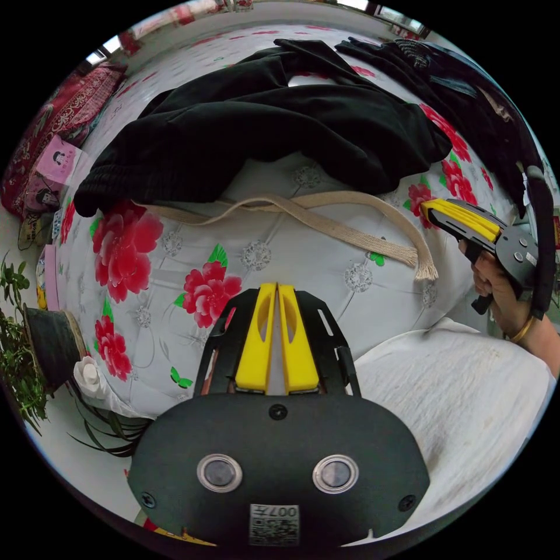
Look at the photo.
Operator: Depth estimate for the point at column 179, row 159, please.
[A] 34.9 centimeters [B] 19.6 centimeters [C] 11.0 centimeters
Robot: [C] 11.0 centimeters
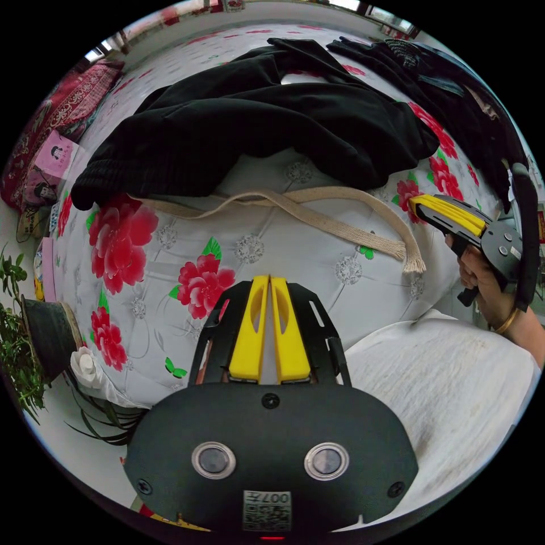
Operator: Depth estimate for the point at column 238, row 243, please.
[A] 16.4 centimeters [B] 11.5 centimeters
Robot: [A] 16.4 centimeters
